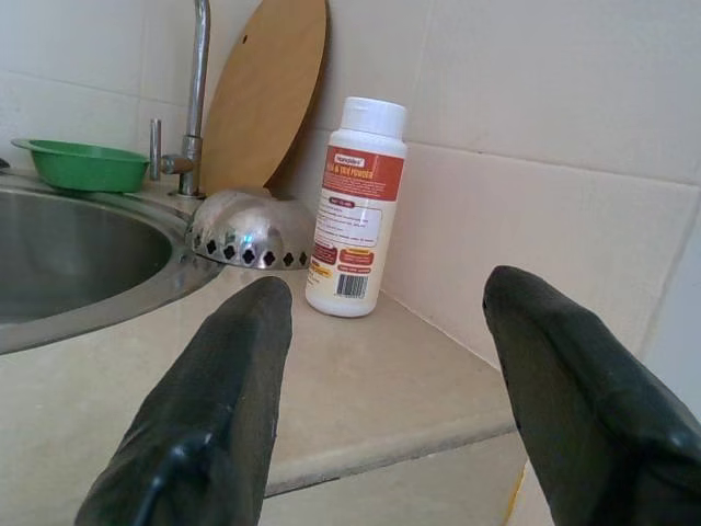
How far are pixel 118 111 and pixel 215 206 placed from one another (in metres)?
0.336

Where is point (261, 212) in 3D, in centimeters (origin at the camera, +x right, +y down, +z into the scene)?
(-7.7, -3.7, 37.6)

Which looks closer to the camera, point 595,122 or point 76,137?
point 595,122

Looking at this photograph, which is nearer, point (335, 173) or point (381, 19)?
point (335, 173)

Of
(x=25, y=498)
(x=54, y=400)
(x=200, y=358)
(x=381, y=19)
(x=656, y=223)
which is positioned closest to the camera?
(x=200, y=358)

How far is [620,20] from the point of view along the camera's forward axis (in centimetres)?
21.5

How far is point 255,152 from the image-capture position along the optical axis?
504 mm

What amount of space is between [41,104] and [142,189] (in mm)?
161

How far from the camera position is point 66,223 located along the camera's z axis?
0.497 meters

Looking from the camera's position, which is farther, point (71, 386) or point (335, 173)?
point (335, 173)

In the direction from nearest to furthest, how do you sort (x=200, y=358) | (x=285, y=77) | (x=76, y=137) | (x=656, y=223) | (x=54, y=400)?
(x=200, y=358) → (x=54, y=400) → (x=656, y=223) → (x=285, y=77) → (x=76, y=137)

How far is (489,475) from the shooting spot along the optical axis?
0.212m

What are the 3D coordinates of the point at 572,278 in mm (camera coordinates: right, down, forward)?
(111, 12, 225)

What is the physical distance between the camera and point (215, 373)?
0.063 m

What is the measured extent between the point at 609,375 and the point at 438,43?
1.028 feet

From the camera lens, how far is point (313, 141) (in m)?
0.470

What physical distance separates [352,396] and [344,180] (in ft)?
0.434

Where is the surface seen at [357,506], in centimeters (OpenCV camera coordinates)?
(0.2, 9.9, 17.4)

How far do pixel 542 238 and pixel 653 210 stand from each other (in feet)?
0.182

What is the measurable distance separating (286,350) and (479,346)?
0.199 metres

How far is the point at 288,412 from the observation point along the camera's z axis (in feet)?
0.597

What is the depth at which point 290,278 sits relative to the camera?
0.348m

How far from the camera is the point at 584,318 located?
0.238 feet
